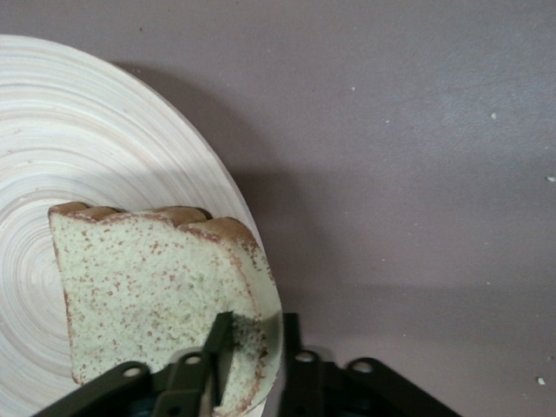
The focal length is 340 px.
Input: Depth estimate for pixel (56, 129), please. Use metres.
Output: Around 0.191 metres.
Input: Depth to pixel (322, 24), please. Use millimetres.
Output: Around 181 millimetres.
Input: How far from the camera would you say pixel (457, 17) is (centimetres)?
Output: Around 17.0 centimetres.
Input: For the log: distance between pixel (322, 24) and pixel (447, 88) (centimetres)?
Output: Around 7.5 centimetres.
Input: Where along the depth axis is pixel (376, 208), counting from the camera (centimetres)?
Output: Around 19.1 centimetres.
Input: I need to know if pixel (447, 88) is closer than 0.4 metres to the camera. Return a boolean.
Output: True
